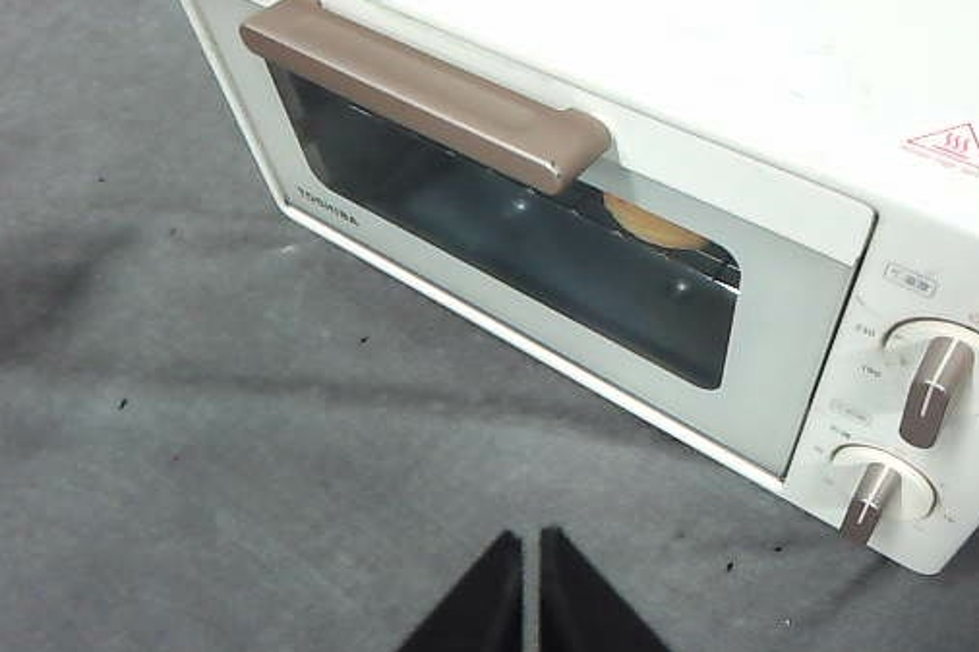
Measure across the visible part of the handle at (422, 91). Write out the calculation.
True span ≈ 2.5 cm
Endpoints: (406, 129), (437, 60)
Apparent span = √((437 − 406)² + (129 − 60)²) = 76 px
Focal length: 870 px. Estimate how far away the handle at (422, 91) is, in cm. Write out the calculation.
Distance = focal length × true span ÷ apparent span = 870 × 2.5 ÷ 76 = 28.6 cm
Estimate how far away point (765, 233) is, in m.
0.26
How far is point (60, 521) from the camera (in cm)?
41.5
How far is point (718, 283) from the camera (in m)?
0.29
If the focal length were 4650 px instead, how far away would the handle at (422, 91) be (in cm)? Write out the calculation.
Distance = focal length × true span ÷ apparent span = 4650 × 2.5 ÷ 76 = 153.0 cm
